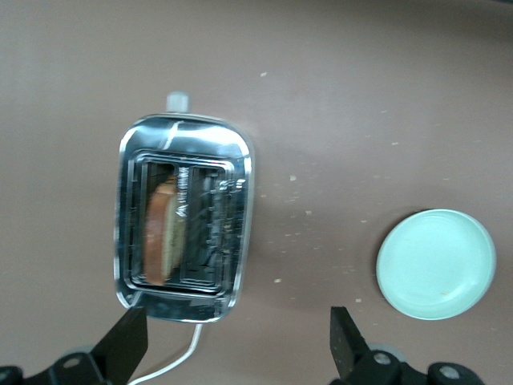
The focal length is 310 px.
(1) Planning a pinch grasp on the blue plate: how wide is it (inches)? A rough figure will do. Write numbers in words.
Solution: Eight inches
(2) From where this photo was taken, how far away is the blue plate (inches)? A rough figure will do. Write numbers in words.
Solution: Twenty-two inches
